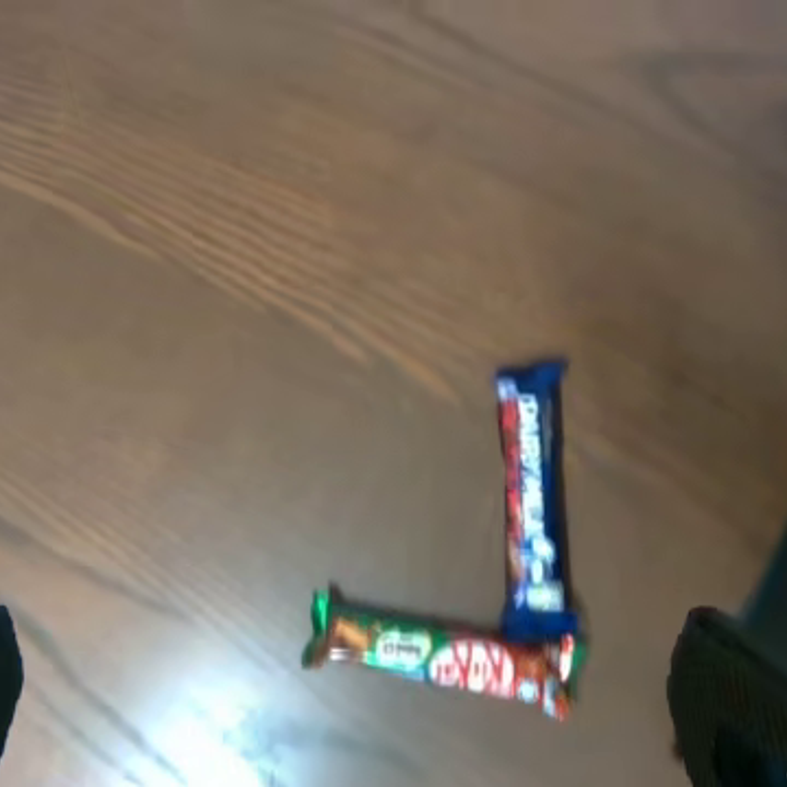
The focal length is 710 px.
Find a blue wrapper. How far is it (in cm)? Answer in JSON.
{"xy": [538, 615], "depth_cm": 35.9}
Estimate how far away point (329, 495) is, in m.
0.409
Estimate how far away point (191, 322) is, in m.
0.451
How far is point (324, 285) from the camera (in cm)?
44.4
